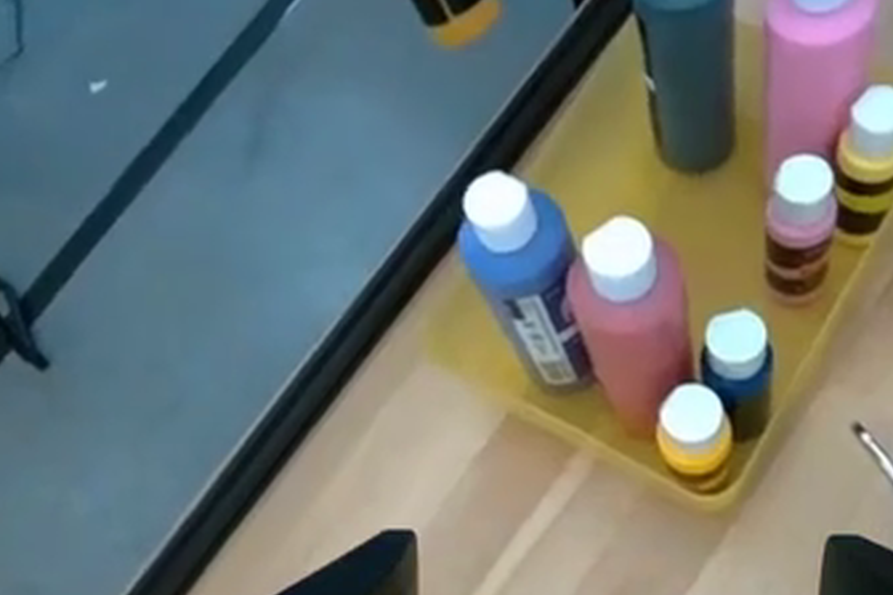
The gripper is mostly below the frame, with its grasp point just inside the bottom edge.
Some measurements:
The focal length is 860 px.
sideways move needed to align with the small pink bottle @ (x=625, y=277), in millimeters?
Right: 24 mm.
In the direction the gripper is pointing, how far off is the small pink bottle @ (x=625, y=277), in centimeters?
Approximately 23.8 cm.
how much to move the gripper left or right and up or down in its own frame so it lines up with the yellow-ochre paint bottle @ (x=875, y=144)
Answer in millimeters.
Right: 152 mm and up: 40 mm.
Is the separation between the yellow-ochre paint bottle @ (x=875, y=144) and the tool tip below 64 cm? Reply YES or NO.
YES.
